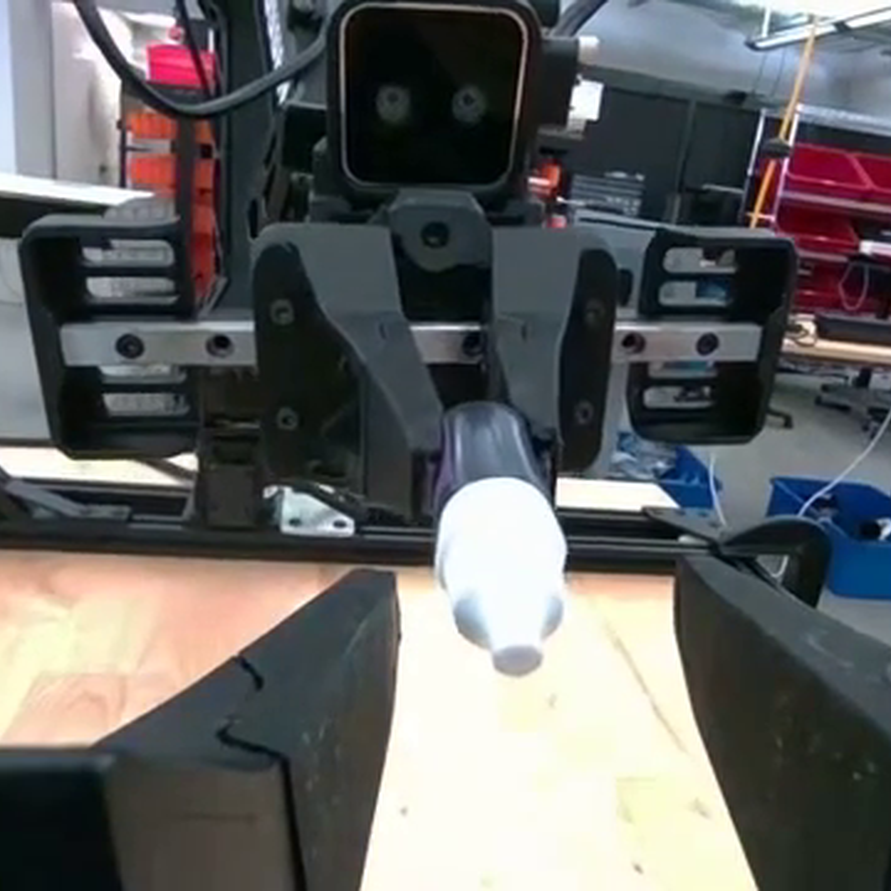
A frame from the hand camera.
<question>what's the in-plane offset to the white cap at [498, 533] from the tool tip's line</question>
<answer>1 cm to the left; 1 cm up</answer>
